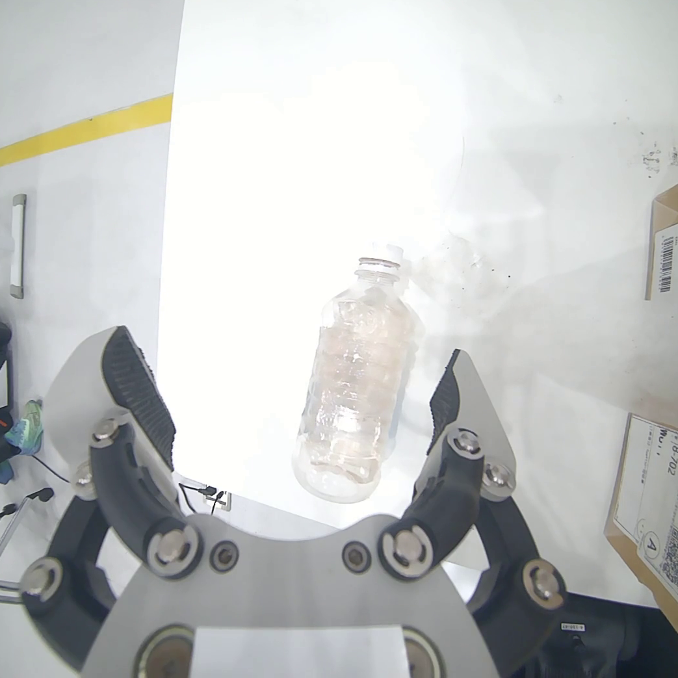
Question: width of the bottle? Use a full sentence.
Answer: To grasp the bottle, the gripper must open about 2.5 inches.

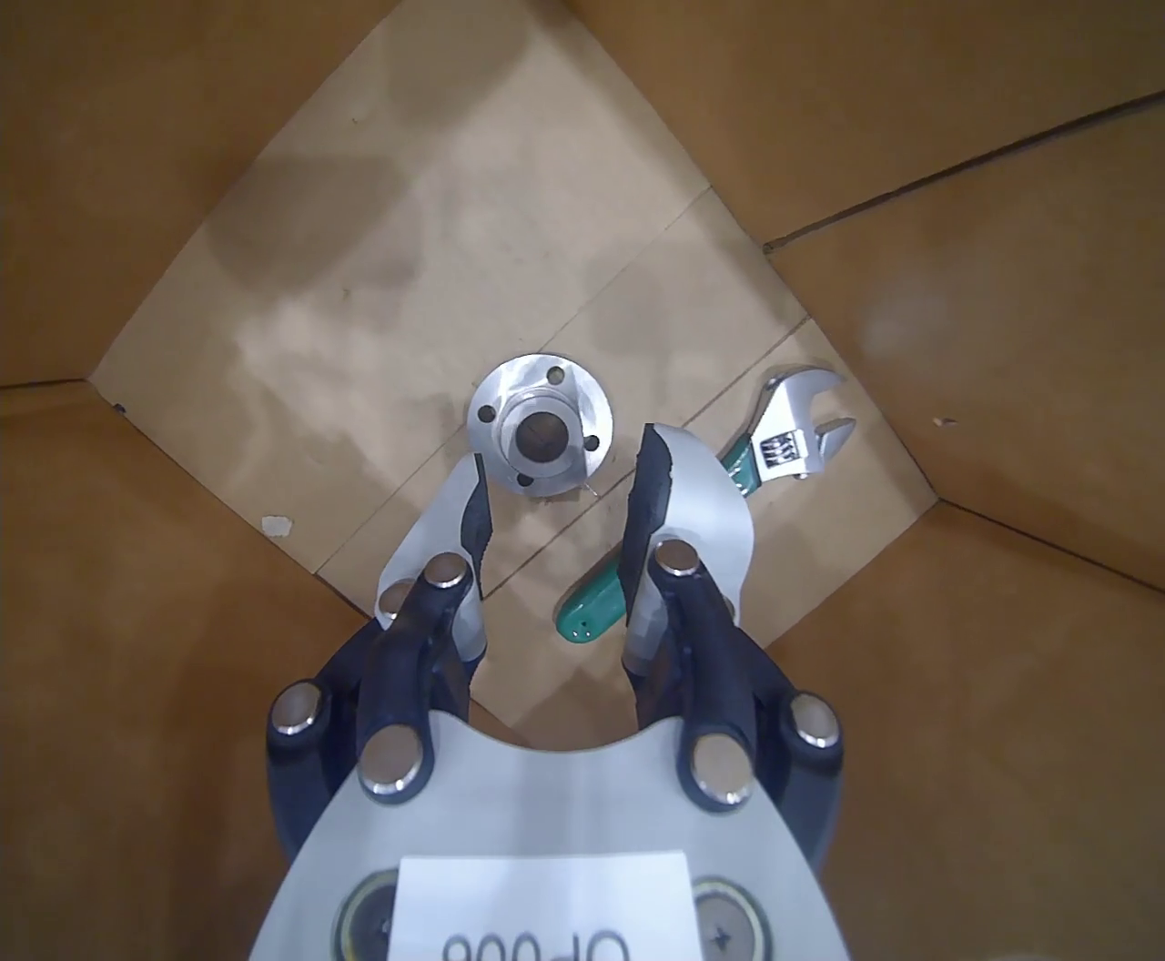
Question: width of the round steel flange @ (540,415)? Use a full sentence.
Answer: To grasp the round steel flange @ (540,415), the gripper must open about 2.2 inches.

